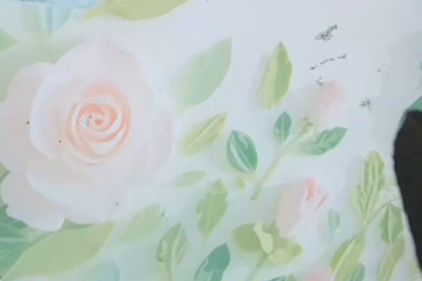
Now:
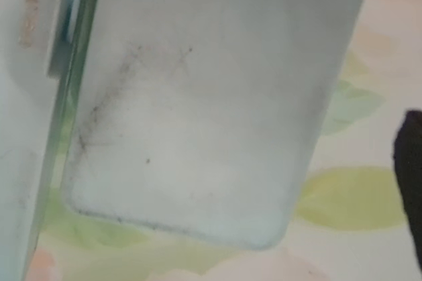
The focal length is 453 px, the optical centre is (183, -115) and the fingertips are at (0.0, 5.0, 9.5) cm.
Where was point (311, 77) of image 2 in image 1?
out of view
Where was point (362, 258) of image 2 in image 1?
[151, 37]
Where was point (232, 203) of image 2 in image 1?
out of view
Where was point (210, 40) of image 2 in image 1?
out of view
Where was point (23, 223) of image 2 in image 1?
out of view
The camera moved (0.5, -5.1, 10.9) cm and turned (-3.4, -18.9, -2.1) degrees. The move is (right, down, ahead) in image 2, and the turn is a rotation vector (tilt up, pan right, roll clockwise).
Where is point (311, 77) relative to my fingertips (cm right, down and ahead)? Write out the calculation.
Same point in image 1: out of view, so can't triangulate
Depth by eye ≈ 11.3 cm
Right of the camera ≈ 3.2 cm
Down from the camera ≈ 4.5 cm
Offset = (right, down, depth) − fingertips = (3.2, 4.5, 11.3) − (0.0, 5.0, 9.5) = (3.2, -0.5, 1.8) cm
Between the fingers? no
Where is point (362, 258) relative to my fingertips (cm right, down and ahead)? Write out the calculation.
Same point in image 1: (151, 37)
Lens distortion: small
Corrected for the turn = (151, 37) rotated by (3.4, 18.9, 2.1) degrees = (297, 13)
Parallax in y = 13 − 258 = -245 px
Pixels from centre = 13 − (-115) = 128 px
Depth = (focal length × move down − pixels from centre × move ahead) / parallax = (453 × (-5.1) − 128 × 10.9) / (-245) = (-2310.3 − 1395.2) / (-245) = -3705.5 / (-245) = 15.1 cm
Right of the camera ≈ 6.0 cm
Down from the camera ≈ 11.7 cm
Offset = (right, down, depth) − fingertips = (6.0, 11.7, 15.1) − (0.0, 5.0, 9.5) = (6.0, 6.7, 5.6) cm
Between the fingers? no
